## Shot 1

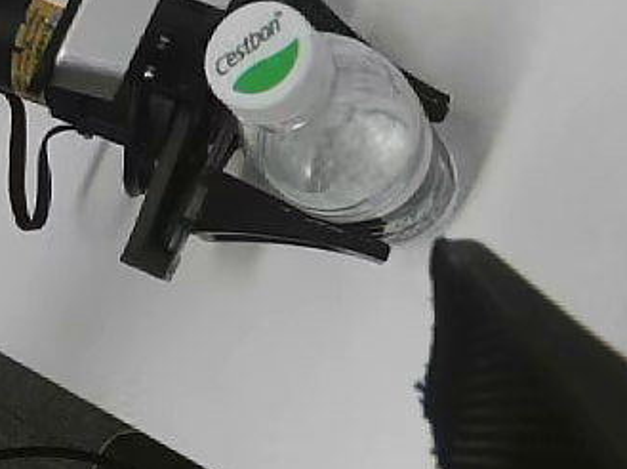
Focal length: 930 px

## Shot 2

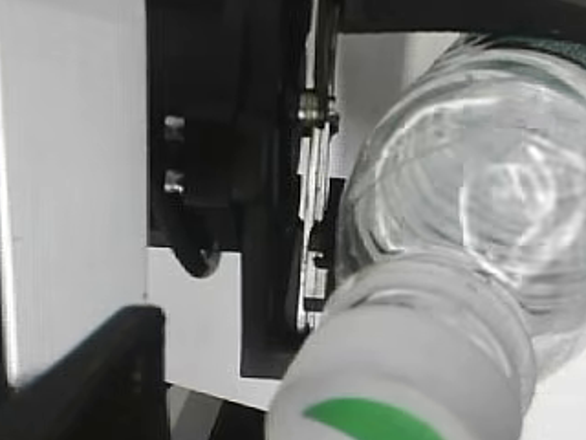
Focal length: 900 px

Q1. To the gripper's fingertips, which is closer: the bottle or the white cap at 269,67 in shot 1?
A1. white cap

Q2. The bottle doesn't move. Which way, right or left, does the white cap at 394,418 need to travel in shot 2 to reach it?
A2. right

